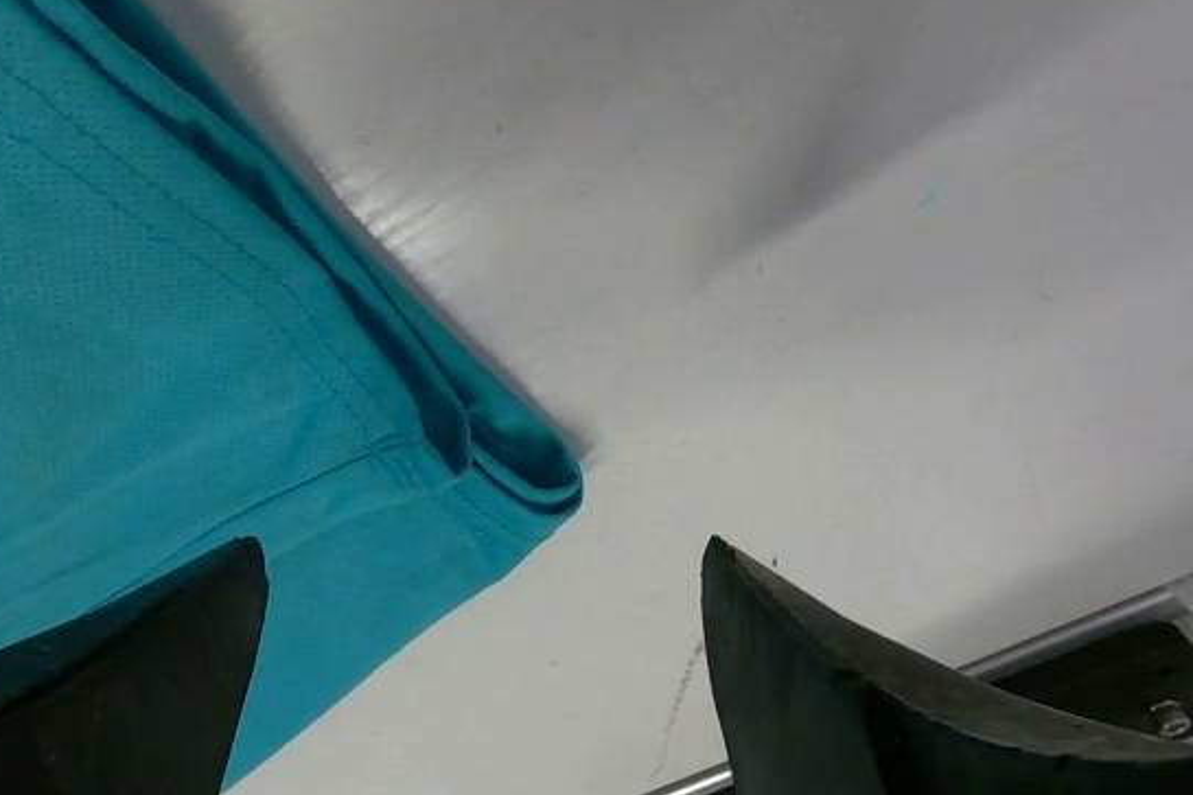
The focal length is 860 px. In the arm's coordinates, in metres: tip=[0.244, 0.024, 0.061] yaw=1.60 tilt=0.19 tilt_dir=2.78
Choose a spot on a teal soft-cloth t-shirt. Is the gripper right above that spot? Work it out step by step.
Teal soft-cloth t-shirt: at (95, 351)
Spot straight below the gripper: (471, 389)
Error right in the image ≈ -0.076 m
Error up in the image ≈ 0.016 m
Image right, in the arm's axes = (cos(yaw), sin(yaw)) = (cos(1.60), sin(1.60)) = (-0.029, 1.000)
Image up, in the arm's axes = (-sin(yaw), cos(yaw)) = (-1.000, -0.029)
Move = error right × image right + error up × image up = -0.076 × (-0.029, 1.000) + 0.016 × (-1.000, -0.029) = (-0.014, -0.076) m
Goal = tip + move = (0.244, 0.024) + (-0.014, -0.076) = (0.230, -0.052) m
Length of the move = √((-0.014)² + (-0.076)²) = 0.077 m
Lined up (within 0.02 m)? 0.077 ≥ 0.02, so no
